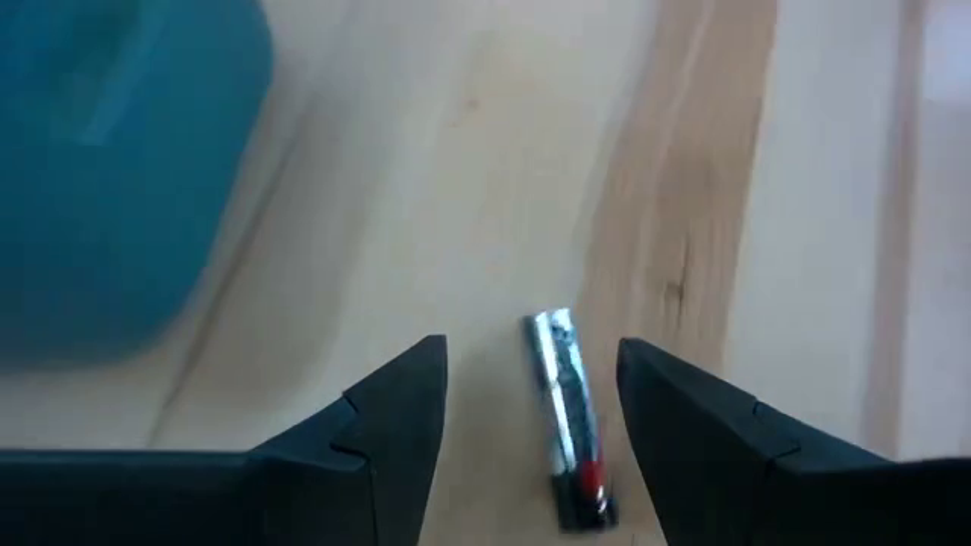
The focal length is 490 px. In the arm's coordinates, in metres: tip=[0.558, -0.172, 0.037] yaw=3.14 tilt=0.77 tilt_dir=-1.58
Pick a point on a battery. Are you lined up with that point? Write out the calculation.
Battery: pixel (581, 492)
Going straight down, the gripper lands at: (530, 379)
Offset right in the image ≈ 0.012 m
Offset up in the image ≈ -0.026 m
Image right, in the arm's axes = (cos(yaw), sin(yaw)) = (cos(3.14), sin(3.14)) = (-1.000, 0.002)
Image up, in the arm's axes = (-sin(yaw), cos(yaw)) = (-0.002, -1.000)
Move = offset right × image right + offset up × image up = 0.012 × (-1.000, 0.002) + (-0.026) × (-0.002, -1.000) = (-0.012, 0.026) m
Target = tip + move = (0.558, -0.172) + (-0.012, 0.026) = (0.546, -0.146) m
Distance to move = √((-0.012)² + 0.026²) = 0.029 m
Lined up (within 0.02 m)? 0.029 ≥ 0.02, so no
